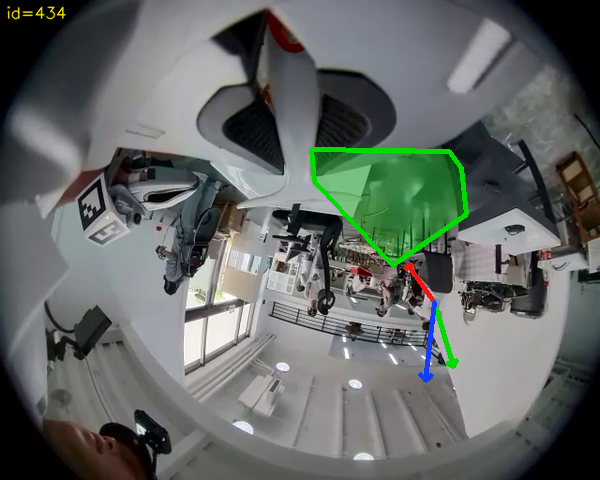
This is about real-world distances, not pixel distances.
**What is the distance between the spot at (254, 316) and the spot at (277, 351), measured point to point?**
7.4 feet

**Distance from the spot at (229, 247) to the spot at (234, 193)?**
6.7 feet

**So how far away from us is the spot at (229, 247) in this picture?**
11.9 feet

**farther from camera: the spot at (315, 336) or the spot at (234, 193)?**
the spot at (315, 336)

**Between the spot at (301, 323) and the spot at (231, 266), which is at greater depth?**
the spot at (301, 323)

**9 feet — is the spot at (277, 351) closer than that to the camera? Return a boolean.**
false

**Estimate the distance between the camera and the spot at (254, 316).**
18.3 feet

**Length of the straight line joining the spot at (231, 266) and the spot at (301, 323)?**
14.9 feet

